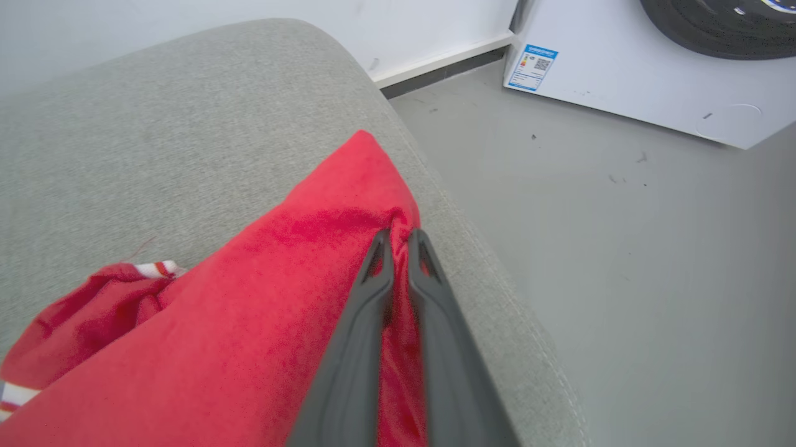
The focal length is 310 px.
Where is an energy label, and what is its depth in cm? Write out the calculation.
Location: (532, 67)
Endpoints: (518, 62), (545, 75)
Apparent span = sqrt((545 - 518)^2 + (75 - 62)^2) = 30 px
Real span: about 7.7 cm
Depth = focal length * real span / apparent span = 310 * 7.7 / 30 = 79.6 cm
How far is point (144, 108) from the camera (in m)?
0.244
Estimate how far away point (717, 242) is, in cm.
60.5
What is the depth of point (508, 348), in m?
0.172
